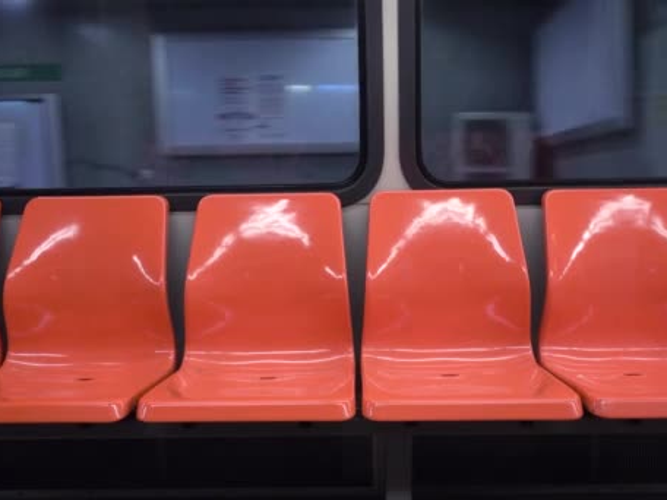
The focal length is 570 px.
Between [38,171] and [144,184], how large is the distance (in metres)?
0.46

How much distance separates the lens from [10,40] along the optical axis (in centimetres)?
226

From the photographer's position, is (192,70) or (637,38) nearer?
(637,38)

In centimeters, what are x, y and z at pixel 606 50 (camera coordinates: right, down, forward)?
(105, -77, 217)

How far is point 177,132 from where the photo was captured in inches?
91.9

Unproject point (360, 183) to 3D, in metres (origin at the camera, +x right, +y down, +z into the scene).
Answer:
(0.09, -0.22, 1.88)

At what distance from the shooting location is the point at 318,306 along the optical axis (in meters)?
1.63

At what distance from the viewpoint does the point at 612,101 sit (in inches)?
83.7

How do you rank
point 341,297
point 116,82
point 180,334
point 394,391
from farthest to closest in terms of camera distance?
point 116,82 > point 180,334 > point 341,297 > point 394,391

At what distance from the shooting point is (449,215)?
65.8 inches

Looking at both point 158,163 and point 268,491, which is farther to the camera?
point 158,163

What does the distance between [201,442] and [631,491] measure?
4.45 feet

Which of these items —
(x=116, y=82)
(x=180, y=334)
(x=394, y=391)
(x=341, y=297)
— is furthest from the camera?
(x=116, y=82)

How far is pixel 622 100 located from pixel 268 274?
148cm

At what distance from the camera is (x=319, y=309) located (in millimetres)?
1627

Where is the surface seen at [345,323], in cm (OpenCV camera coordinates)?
(4, 21, 162)

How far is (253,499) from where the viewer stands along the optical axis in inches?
69.1

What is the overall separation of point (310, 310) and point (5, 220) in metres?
1.12

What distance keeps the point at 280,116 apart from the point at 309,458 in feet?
4.08

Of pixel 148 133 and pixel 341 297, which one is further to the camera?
pixel 148 133

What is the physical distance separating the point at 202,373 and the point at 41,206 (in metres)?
0.77

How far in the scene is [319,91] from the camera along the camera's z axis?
2.23m

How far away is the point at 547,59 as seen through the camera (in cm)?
222
